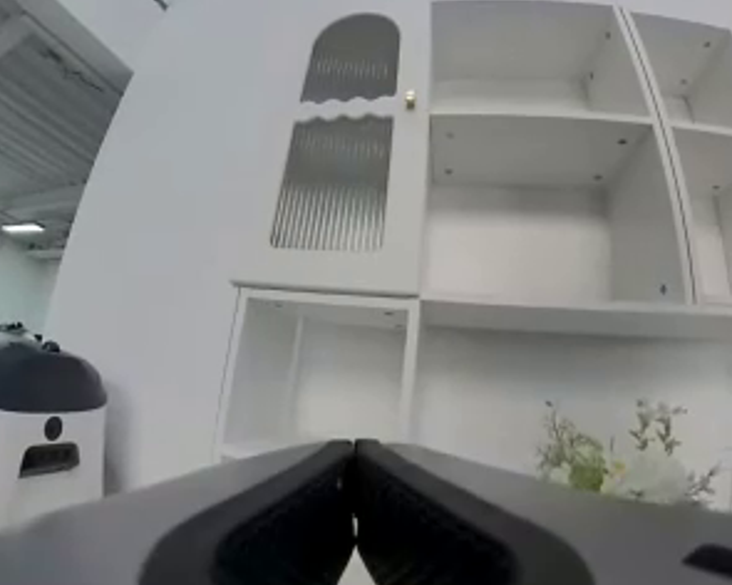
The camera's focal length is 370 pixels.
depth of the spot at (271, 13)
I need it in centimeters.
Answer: 117.8 cm
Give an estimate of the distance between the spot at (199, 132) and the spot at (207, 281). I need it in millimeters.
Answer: 539 mm
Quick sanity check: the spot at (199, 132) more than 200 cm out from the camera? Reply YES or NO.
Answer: NO
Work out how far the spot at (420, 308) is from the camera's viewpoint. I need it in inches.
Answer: 20.4 in
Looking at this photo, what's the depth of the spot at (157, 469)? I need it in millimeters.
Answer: 865 mm
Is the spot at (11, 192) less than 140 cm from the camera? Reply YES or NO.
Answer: NO
